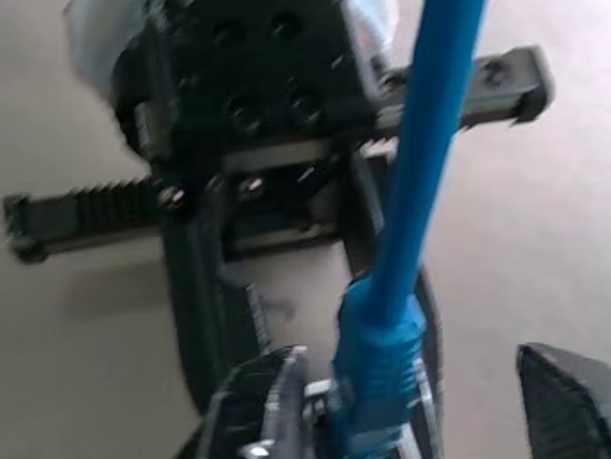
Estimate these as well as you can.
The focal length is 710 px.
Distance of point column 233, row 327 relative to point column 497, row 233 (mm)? 81 millimetres
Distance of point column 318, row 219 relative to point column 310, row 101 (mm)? 34 millimetres
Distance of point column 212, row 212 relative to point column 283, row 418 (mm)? 56 millimetres
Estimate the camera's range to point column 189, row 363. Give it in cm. 11.6 centimetres
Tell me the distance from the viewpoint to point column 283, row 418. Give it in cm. 7.5 centimetres
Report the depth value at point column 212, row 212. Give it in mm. 124 millimetres
